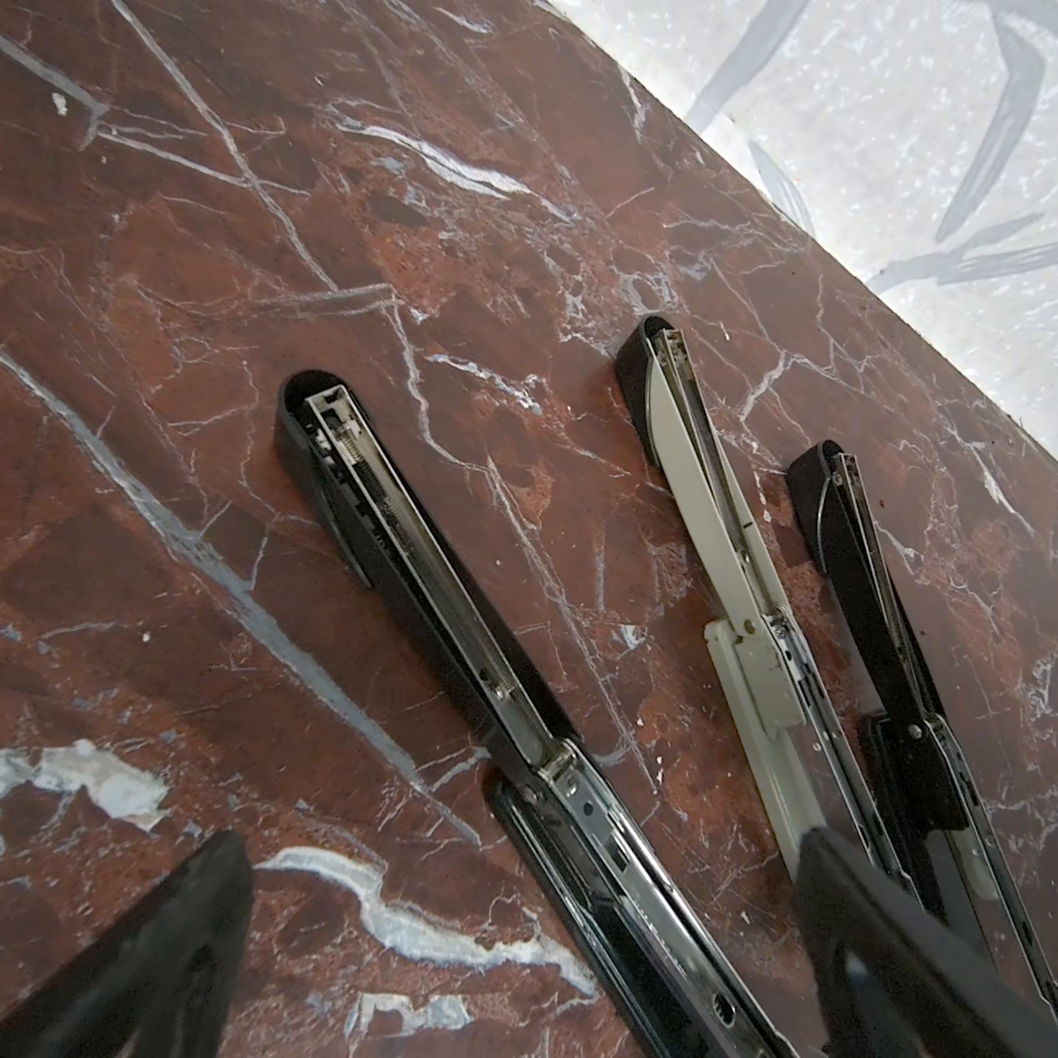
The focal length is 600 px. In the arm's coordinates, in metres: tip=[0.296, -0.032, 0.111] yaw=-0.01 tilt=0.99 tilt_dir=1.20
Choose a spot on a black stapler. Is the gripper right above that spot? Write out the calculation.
Black stapler: pixel (411, 567)
Spot straight below the gripper: (349, 845)
Error right in the picture ≈ 0.004 m
Error up in the picture ≈ 0.074 m
Picture right, in the arm's axes = (cos(yaw), sin(yaw)) = (cos(-0.01), sin(-0.01)) = (1.000, -0.010)
Picture up, in the arm's axes = (-sin(yaw), cos(yaw)) = (0.010, 1.000)
Move = error right * picture right + error up * picture up = 0.004 * (1.000, -0.010) + 0.074 * (0.010, 1.000) = (0.005, 0.074) m
Target = tip + move = (0.296, -0.032) + (0.005, 0.074) = (0.301, 0.042) m
Length of the move = sqrt(0.005^2 + 0.074^2) = 0.074 m
Lined up (within 0.02 m)? 0.074 >= 0.02, so no
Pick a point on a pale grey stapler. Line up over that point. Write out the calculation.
Pale grey stapler: pixel (712, 549)
Spot straight below the gripper: (349, 845)
Error right in the picture ≈ 0.144 m
Error up in the picture ≈ 0.109 m
Picture right, in the arm's axes = (cos(yaw), sin(yaw)) = (cos(-0.01), sin(-0.01)) = (1.000, -0.010)
Picture up, in the arm's axes = (-sin(yaw), cos(yaw)) = (0.010, 1.000)
Move = error right * picture right + error up * picture up = 0.144 * (1.000, -0.010) + 0.109 * (0.010, 1.000) = (0.145, 0.108) m
Target = tip + move = (0.296, -0.032) + (0.145, 0.108) = (0.441, 0.076) m
Length of the move = sqrt(0.145^2 + 0.108^2) = 0.181 m
Lined up already (within 0.02 m)? 0.181 >= 0.02, so no
